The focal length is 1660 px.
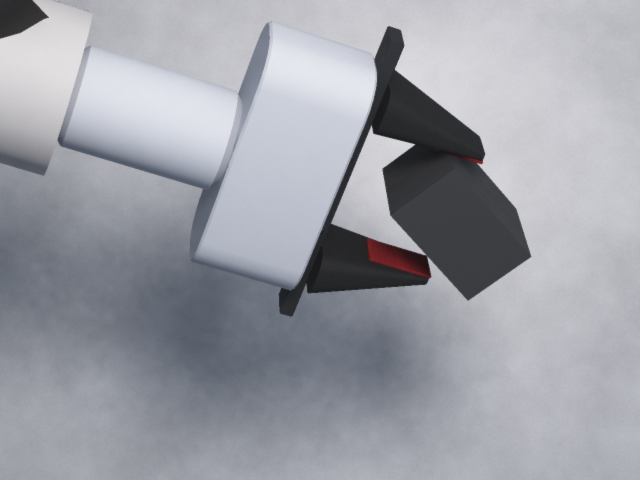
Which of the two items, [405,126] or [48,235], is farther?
[48,235]

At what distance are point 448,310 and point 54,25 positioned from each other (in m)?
0.377

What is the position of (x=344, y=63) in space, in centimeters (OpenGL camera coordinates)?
(0.9, 6.8, -64.2)

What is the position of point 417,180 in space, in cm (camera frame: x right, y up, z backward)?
(3.9, 2.4, -66.8)

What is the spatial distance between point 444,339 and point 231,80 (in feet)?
0.624

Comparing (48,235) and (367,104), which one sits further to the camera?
(48,235)

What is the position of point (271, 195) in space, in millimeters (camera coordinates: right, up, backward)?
(-19, 17, -653)

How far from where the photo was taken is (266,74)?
0.630m

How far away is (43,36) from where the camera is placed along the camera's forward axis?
0.622 m

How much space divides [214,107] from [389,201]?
0.082m

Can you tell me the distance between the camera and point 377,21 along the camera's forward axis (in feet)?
3.113

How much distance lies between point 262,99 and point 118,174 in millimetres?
324

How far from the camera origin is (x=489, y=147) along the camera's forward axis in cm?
94.5

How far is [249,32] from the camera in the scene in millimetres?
948

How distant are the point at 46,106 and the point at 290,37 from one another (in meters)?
0.098

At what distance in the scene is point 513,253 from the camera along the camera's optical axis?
2.209 ft

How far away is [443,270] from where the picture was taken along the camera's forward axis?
67.6 centimetres

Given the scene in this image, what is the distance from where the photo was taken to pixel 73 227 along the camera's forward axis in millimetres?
941

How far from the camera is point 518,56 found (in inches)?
37.32

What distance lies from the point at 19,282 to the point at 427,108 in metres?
0.360

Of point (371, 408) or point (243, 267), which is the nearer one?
point (243, 267)
